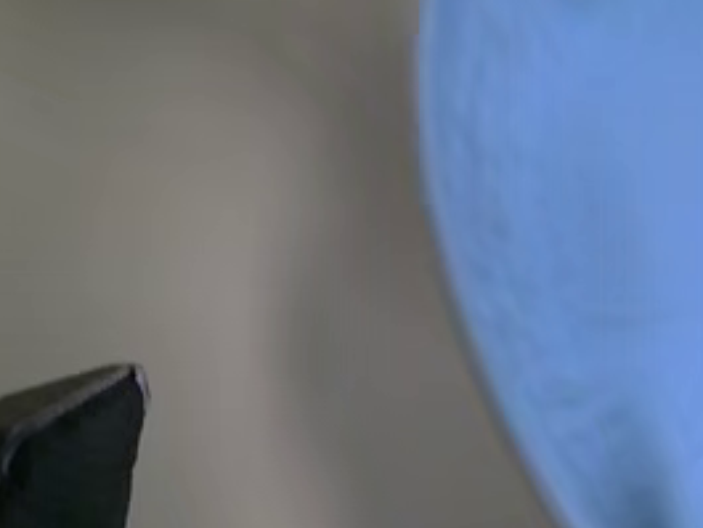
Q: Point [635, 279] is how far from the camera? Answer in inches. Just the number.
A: 6.3
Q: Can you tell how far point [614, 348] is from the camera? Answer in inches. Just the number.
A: 5.9
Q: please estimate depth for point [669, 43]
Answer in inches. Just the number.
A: 7.1
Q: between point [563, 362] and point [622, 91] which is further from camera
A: point [622, 91]
